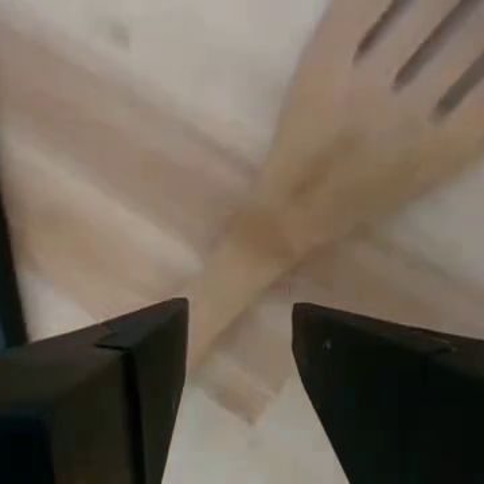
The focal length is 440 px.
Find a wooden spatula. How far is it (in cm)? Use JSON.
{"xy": [429, 74], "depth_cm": 10.6}
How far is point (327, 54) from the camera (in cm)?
11.4
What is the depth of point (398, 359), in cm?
6.6
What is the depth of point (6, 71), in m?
0.156
